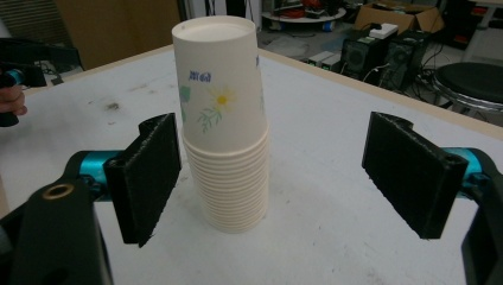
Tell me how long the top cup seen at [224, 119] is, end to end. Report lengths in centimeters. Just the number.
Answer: 9.4
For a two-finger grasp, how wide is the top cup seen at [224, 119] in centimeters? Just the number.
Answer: 5.4
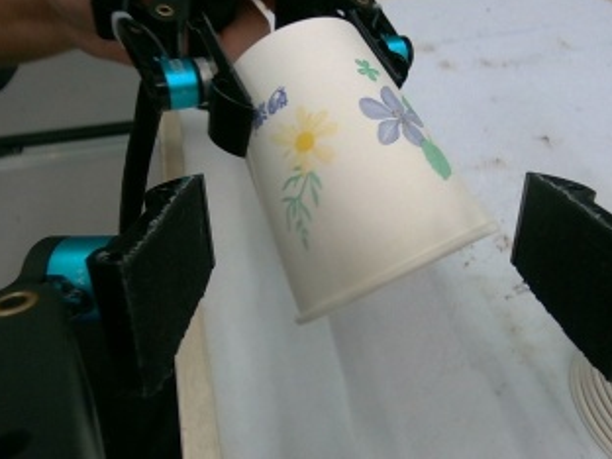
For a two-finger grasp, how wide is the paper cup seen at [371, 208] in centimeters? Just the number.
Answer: 5.3
